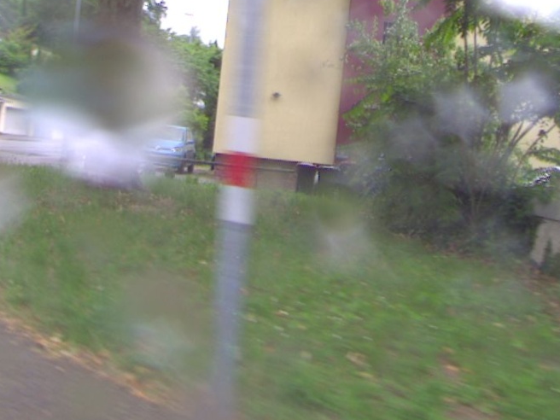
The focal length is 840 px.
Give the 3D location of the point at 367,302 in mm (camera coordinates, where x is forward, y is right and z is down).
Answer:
(7277, 736, 753)

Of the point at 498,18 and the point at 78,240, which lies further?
the point at 498,18

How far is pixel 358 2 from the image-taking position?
2477cm

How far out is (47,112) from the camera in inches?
2839

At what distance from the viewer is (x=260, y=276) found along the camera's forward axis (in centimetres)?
775

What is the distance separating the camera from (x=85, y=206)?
1023 centimetres

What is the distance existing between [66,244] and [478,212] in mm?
6684

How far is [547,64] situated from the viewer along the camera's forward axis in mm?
11229

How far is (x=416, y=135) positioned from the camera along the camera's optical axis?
539 inches

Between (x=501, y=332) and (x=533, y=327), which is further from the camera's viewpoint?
(x=533, y=327)

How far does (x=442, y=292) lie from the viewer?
7792 millimetres

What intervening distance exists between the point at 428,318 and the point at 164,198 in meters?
6.58

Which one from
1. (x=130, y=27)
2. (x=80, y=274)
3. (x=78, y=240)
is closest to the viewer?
(x=80, y=274)

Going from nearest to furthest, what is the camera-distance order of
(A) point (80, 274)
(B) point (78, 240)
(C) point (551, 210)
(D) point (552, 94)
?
(A) point (80, 274) → (B) point (78, 240) → (C) point (551, 210) → (D) point (552, 94)

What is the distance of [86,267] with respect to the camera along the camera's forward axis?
7.22 meters

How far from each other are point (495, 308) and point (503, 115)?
6.97 m

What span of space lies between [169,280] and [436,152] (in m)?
7.84

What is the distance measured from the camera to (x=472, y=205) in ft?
39.2

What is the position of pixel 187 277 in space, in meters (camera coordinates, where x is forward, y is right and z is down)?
(7.70, -0.85, 0.58)

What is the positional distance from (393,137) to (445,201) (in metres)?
1.71

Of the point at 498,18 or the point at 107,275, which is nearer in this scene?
the point at 107,275

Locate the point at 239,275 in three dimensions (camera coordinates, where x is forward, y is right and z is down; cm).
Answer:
(758, -37, 56)

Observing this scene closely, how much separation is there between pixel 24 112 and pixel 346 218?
203 feet
